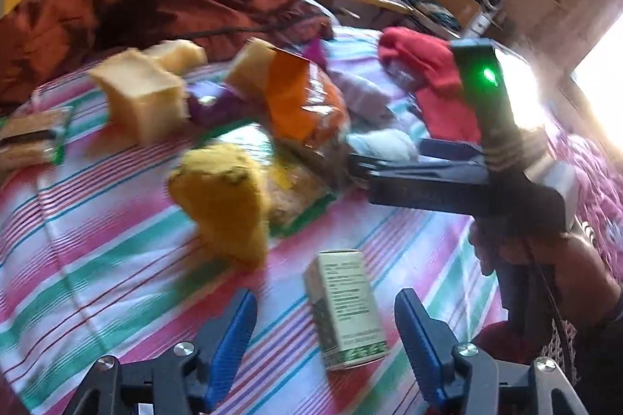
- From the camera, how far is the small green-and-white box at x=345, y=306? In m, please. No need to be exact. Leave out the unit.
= 0.16
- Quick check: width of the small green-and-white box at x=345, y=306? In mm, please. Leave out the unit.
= 41
